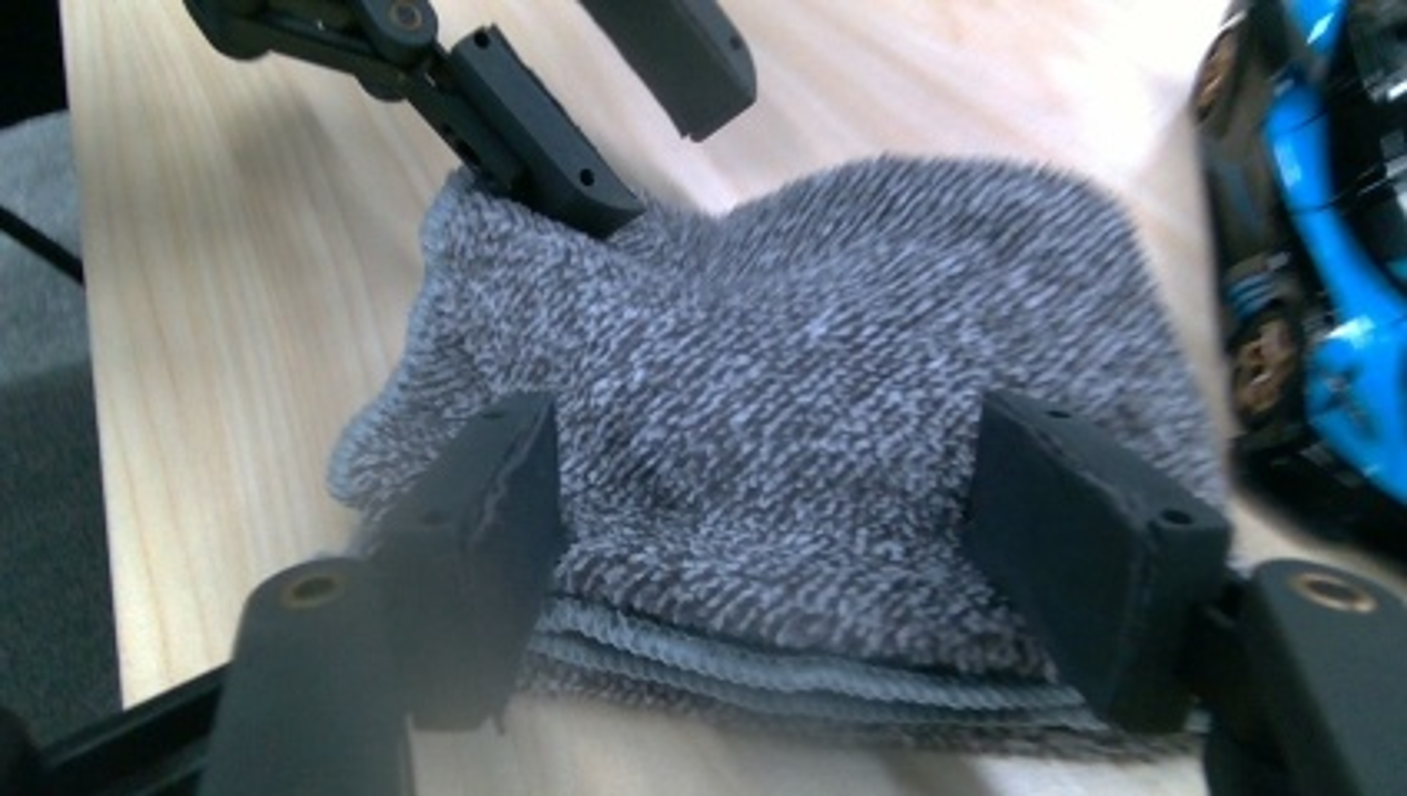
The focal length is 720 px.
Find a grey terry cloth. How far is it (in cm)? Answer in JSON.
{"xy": [768, 346], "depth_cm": 10.1}
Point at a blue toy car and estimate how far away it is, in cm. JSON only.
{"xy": [1302, 77], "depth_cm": 14.8}
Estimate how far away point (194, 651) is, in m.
0.13
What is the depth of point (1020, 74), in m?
0.20
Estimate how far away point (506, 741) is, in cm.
11.5
